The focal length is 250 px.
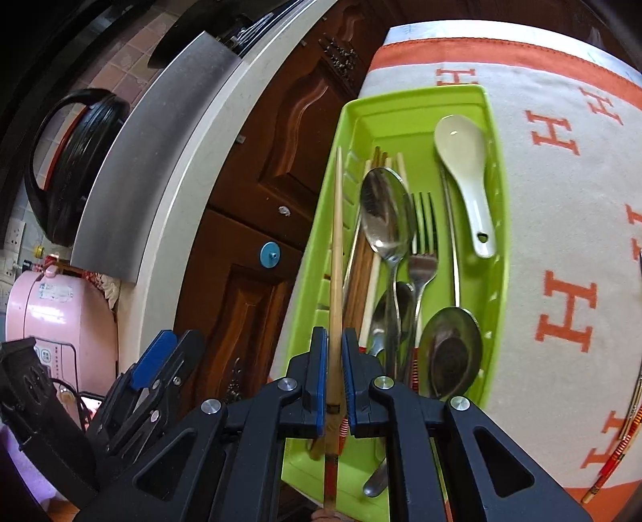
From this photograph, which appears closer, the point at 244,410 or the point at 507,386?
the point at 244,410

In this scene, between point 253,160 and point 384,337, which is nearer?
point 384,337

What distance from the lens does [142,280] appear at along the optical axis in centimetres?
20.1

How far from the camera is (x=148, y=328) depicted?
18.8 centimetres

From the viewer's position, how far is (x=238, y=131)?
0.762ft

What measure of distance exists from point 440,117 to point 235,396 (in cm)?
42.3

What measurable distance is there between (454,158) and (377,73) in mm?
189

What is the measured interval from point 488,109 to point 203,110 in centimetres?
31.6

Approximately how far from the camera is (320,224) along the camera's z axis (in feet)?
0.523

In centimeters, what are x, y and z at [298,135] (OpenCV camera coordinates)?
(-5.3, -22.0, 34.1)

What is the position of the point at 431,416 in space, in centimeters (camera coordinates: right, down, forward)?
(3.2, 4.6, 6.5)

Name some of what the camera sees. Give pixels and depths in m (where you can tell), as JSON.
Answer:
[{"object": "wooden chopstick", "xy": [338, 225], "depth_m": 0.157}, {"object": "white ceramic spoon", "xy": [466, 177], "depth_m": 0.141}, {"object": "green utensil tray", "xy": [413, 98], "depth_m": 0.148}, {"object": "pink appliance", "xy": [56, 317]}, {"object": "fork", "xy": [423, 241], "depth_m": 0.154}]

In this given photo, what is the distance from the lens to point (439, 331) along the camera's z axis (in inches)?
4.93

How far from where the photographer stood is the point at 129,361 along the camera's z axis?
0.201m

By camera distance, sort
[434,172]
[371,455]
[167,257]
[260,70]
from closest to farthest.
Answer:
[371,455], [434,172], [167,257], [260,70]

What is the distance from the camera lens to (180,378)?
116 mm

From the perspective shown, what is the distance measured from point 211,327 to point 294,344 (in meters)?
0.186

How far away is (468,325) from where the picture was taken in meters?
0.112
